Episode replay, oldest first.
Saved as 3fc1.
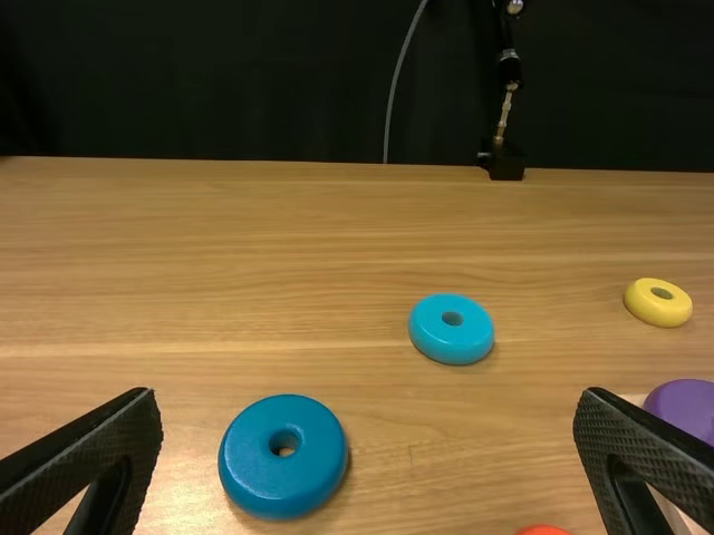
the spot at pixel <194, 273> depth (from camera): 37cm
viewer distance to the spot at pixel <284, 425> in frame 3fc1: 23cm
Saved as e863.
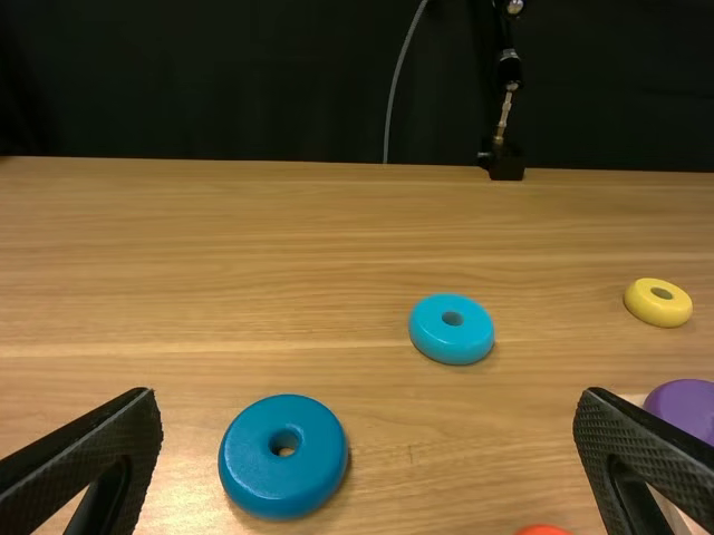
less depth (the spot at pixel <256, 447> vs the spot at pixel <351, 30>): The spot at pixel <256, 447>
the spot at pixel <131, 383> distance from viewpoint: 27cm
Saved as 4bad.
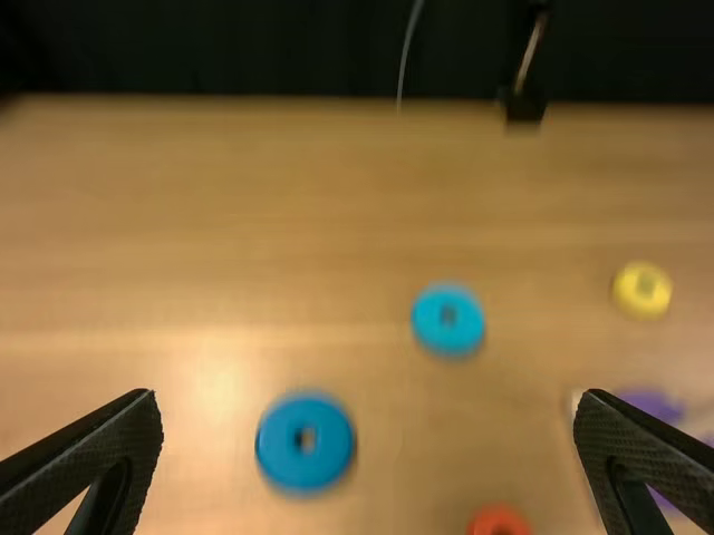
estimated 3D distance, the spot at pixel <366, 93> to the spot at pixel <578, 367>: 50cm
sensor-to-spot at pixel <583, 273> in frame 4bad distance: 42cm
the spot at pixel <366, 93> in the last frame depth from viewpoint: 67cm
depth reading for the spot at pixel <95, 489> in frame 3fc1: 7cm
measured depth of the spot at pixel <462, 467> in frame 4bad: 30cm
